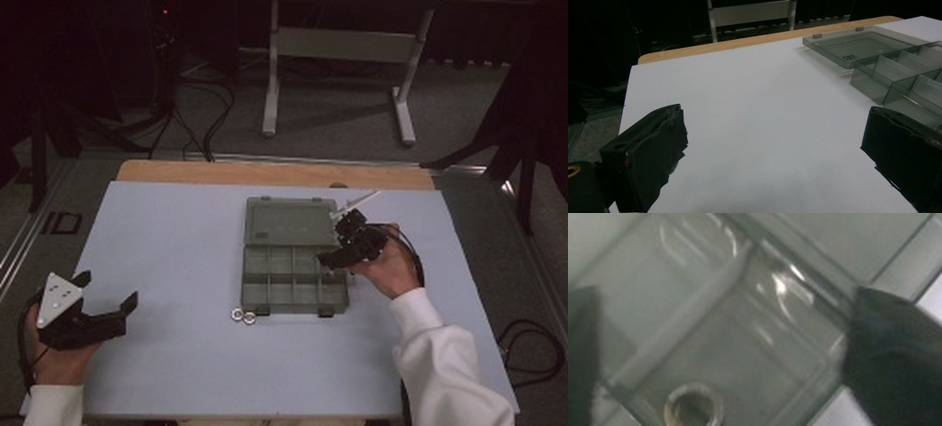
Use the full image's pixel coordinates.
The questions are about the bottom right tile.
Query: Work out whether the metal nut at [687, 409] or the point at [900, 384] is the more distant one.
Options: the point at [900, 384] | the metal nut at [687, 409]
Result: the metal nut at [687, 409]
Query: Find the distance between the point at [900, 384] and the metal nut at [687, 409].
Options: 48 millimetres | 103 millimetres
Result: 103 millimetres
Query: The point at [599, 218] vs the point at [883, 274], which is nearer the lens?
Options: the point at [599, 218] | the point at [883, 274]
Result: the point at [599, 218]
